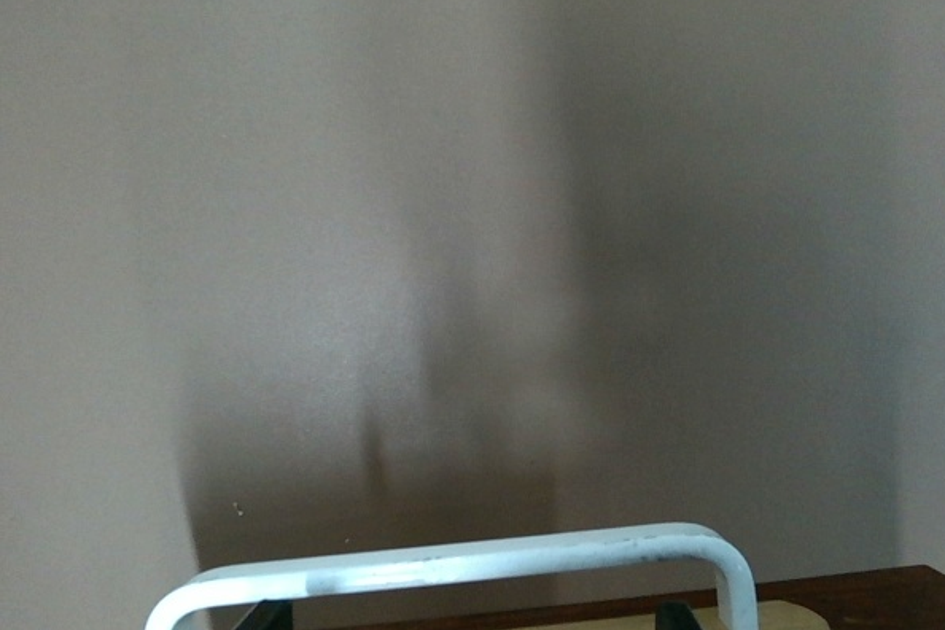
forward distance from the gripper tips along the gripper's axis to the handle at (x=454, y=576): 7 mm
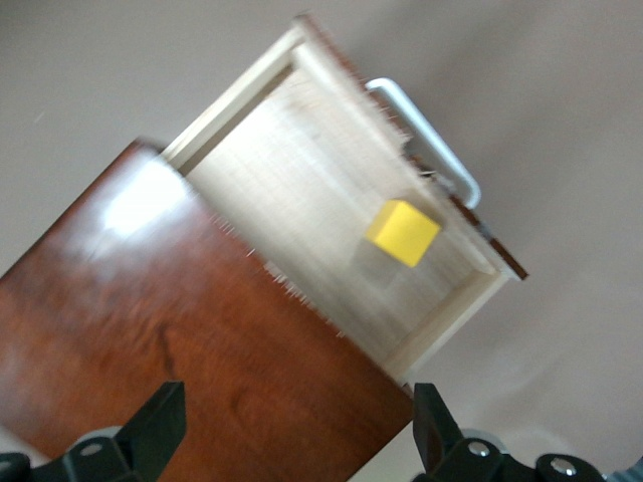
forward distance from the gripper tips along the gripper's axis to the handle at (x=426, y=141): 247 mm
